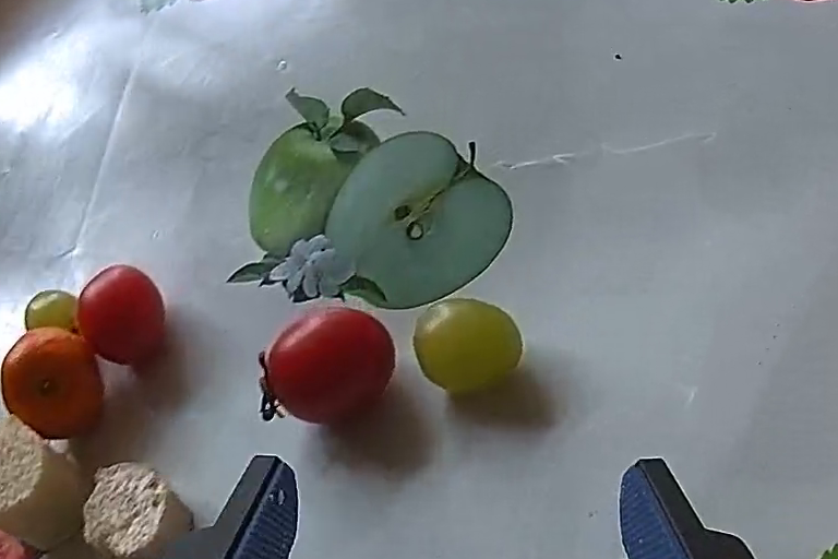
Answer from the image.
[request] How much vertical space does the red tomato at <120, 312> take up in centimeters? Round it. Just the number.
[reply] 2
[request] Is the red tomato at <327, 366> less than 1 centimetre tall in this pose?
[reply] No.
